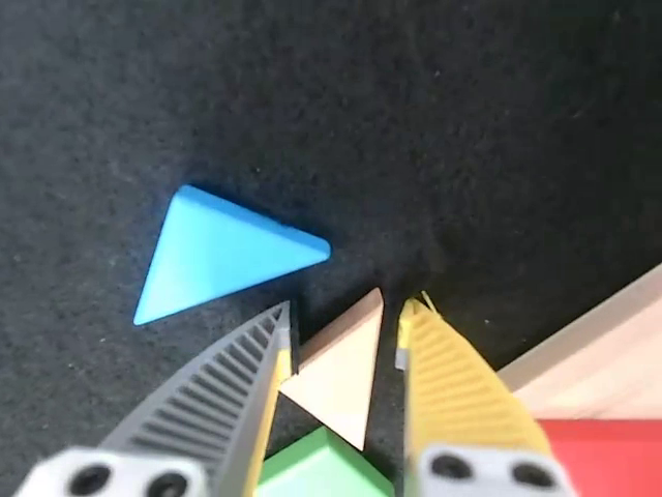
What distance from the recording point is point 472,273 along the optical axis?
119 millimetres

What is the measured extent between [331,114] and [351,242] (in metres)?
0.03

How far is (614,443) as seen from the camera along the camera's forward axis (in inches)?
4.95

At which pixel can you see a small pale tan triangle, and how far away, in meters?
(336,377), 0.125 meters

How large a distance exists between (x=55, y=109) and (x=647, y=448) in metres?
0.17

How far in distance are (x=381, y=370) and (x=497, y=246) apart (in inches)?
1.90

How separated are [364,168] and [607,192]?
0.06 meters

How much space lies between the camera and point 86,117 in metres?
0.10

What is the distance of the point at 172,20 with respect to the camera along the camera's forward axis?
0.09m

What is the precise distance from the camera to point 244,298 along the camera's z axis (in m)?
0.12

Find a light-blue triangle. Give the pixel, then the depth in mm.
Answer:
(211, 255), 107 mm

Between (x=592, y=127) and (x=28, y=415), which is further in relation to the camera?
(x=28, y=415)

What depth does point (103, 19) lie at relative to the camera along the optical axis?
3.45 inches

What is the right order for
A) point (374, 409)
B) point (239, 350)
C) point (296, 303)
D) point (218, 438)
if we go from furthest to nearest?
1. point (374, 409)
2. point (296, 303)
3. point (239, 350)
4. point (218, 438)

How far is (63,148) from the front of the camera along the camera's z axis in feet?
0.33

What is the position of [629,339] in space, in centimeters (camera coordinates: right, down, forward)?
(7.6, 2.4, 11.6)

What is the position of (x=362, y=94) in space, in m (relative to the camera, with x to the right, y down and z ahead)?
(0.009, -0.030, 0.096)

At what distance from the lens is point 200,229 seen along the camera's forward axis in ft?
0.34

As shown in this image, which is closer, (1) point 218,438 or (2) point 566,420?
(1) point 218,438
